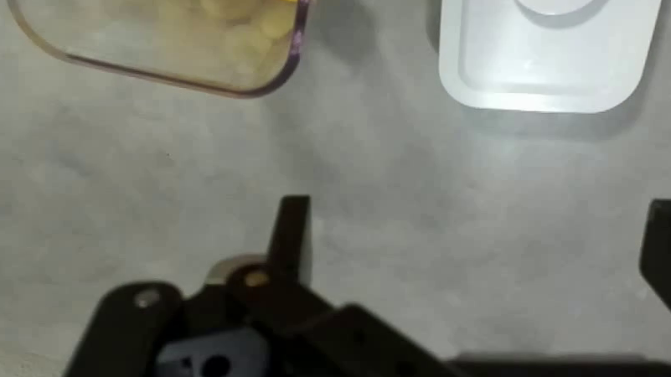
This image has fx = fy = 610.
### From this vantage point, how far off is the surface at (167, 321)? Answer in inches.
About 4.1 inches

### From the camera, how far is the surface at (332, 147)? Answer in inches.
About 15.6 inches

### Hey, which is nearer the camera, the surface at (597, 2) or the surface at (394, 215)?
The surface at (597, 2)

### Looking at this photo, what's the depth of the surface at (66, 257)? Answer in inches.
About 19.0 inches

